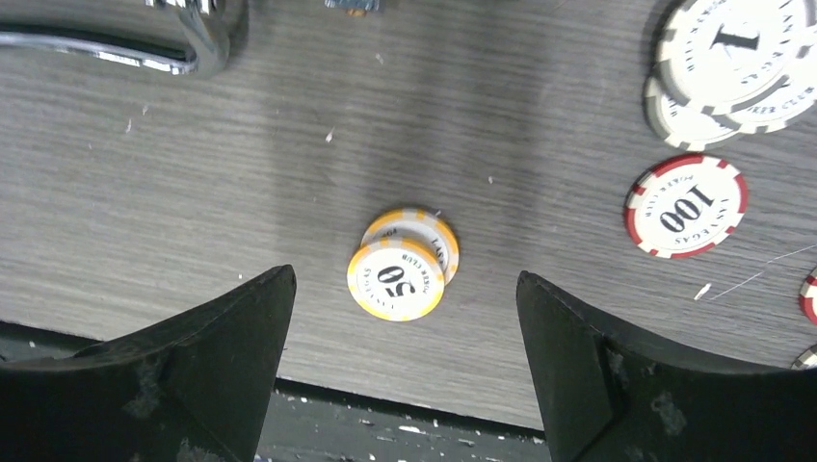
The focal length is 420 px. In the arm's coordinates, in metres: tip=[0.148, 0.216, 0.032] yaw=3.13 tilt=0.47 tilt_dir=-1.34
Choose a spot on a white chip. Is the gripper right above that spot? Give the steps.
White chip: at (733, 42)
Spot straight below the gripper: (406, 263)
Error right in the image ≈ 0.095 m
Error up in the image ≈ 0.078 m
Image right, in the arm's axes = (cos(yaw), sin(yaw)) = (cos(3.13), sin(3.13)) = (-1.000, 0.012)
Image up, in the arm's axes = (-sin(yaw), cos(yaw)) = (-0.012, -1.000)
Move = error right × image right + error up × image up = 0.095 × (-1.000, 0.012) + 0.078 × (-0.012, -1.000) = (-0.096, -0.077) m
Goal = tip + move = (0.148, 0.216) + (-0.096, -0.077) = (0.052, 0.139) m
Distance to move = √((-0.096)² + (-0.077)²) = 0.123 m
Lined up (within 0.02 m)? 0.123 ≥ 0.02, so no
